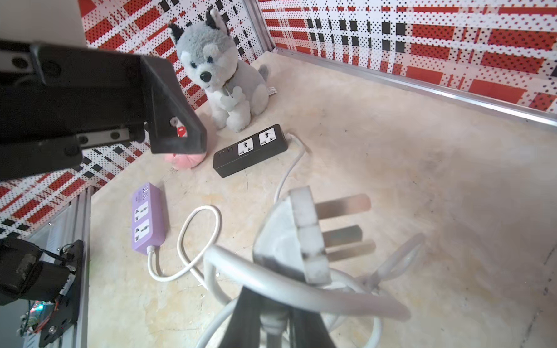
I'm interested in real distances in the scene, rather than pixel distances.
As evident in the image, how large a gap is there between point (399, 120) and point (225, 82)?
340 millimetres

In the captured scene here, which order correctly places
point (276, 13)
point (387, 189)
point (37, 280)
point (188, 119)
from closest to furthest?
point (188, 119)
point (387, 189)
point (37, 280)
point (276, 13)

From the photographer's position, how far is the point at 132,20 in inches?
21.15

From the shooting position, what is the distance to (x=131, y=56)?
0.143 meters

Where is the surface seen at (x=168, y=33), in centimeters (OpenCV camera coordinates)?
(-31.9, -37.9, 59.3)

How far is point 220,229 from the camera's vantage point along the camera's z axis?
1.257 feet

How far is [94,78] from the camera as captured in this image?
0.131 m

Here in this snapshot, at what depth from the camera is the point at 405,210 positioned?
29.0 centimetres

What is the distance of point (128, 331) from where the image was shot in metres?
0.336

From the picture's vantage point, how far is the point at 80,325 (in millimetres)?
375

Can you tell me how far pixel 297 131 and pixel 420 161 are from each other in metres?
0.226

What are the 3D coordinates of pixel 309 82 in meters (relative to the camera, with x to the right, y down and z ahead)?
(0.077, -0.217, 0.534)

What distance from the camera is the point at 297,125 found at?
0.463 meters

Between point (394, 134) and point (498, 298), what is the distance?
0.764 feet

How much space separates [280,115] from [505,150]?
1.246ft

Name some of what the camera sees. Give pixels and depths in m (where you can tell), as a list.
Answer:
- cord (298, 158)
- black power strip (250, 150): 0.423 m

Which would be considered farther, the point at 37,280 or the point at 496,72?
the point at 37,280

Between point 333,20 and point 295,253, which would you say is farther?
point 333,20
